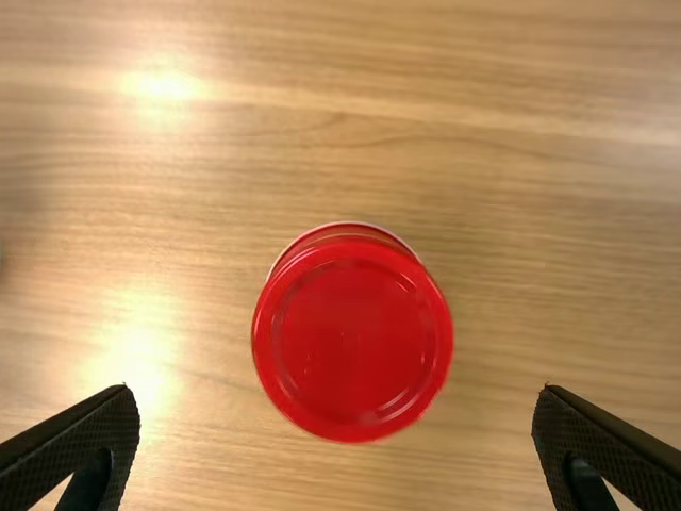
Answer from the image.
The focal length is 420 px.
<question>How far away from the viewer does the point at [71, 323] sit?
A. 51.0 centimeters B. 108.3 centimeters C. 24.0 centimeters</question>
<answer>C</answer>
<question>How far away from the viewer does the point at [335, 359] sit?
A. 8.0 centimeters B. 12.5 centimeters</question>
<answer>B</answer>
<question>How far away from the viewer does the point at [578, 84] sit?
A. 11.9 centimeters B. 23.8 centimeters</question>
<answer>B</answer>
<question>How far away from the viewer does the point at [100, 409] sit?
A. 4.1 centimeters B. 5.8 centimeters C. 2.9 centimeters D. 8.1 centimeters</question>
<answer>D</answer>
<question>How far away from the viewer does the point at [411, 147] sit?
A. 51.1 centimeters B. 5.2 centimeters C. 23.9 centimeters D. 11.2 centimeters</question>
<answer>C</answer>
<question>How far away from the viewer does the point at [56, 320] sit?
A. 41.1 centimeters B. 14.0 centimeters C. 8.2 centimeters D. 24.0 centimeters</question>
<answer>D</answer>
